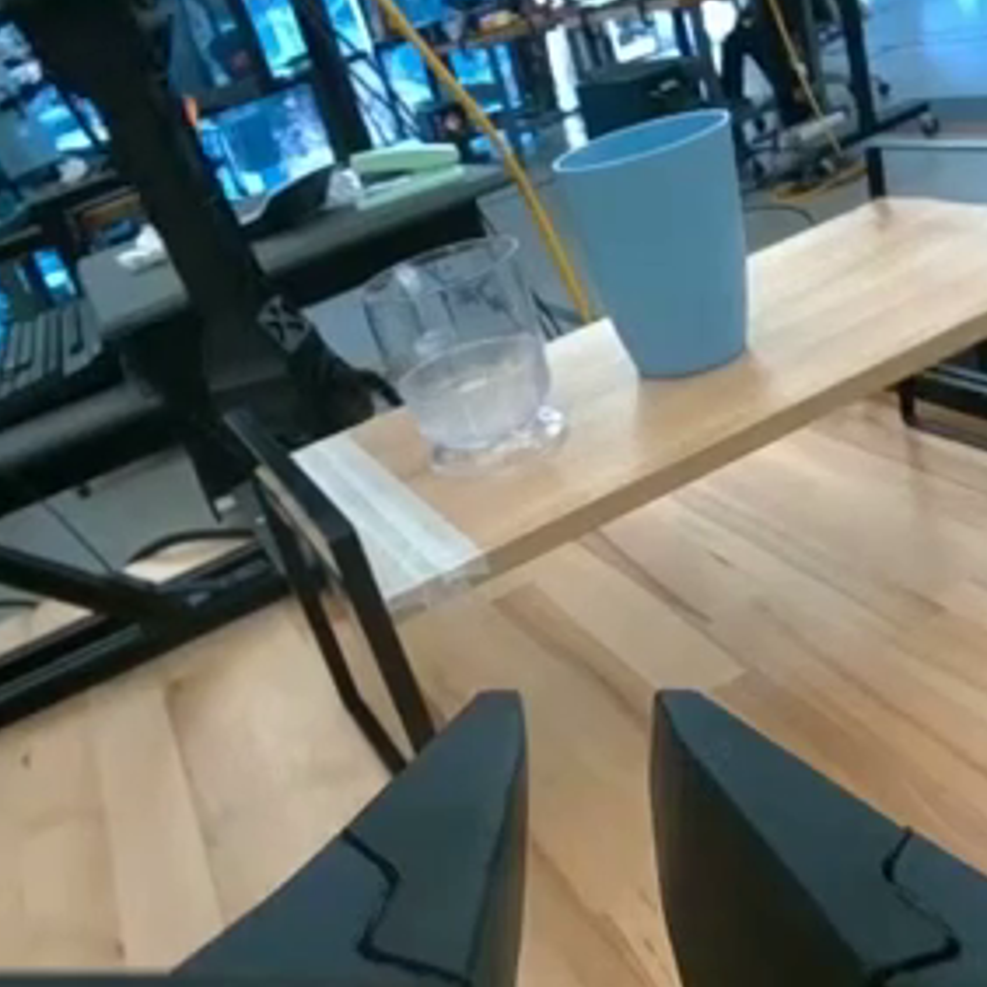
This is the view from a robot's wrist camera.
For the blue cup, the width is 7 cm.
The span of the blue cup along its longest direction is 11 cm.
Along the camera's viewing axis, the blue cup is 47 cm out.
